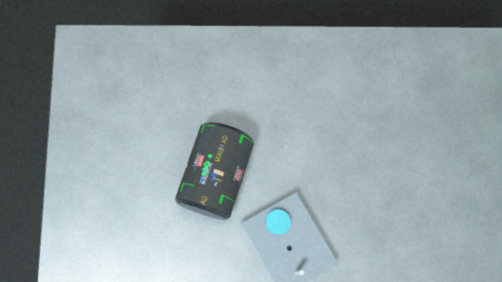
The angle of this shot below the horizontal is 76°.
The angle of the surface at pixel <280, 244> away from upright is 90°.
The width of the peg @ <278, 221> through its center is 3.1 cm.
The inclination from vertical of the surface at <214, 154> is 80°.
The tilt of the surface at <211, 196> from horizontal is 12°.
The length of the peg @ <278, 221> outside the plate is 0.9 cm.
